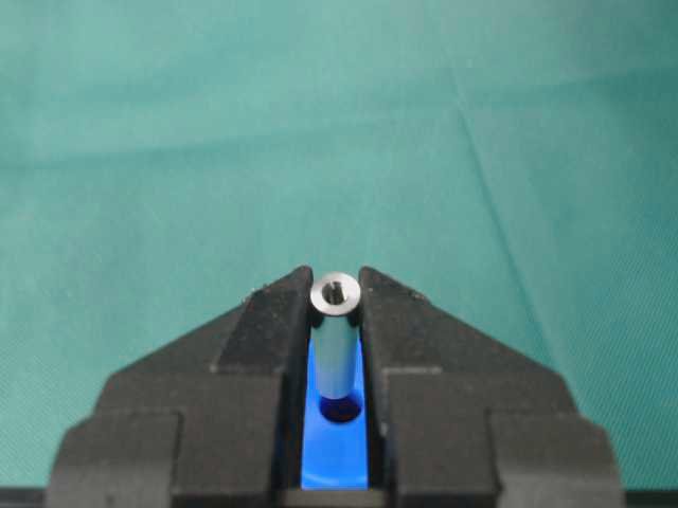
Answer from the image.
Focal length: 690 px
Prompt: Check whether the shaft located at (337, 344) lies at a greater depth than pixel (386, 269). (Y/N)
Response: N

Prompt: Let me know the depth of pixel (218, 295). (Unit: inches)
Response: 11.2 inches

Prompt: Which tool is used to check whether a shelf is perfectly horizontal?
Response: A spirit level

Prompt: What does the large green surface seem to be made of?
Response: Woven fabric

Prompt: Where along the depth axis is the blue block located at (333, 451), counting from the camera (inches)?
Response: 8.0 inches

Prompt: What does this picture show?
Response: Two dark gripper fingers hold a small pale cylindrical piece above a blue block with a round dark hole, with a green cloth behind.

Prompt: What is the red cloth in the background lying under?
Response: The cloth is green, not red; a blue block and the gripper are seen over it.

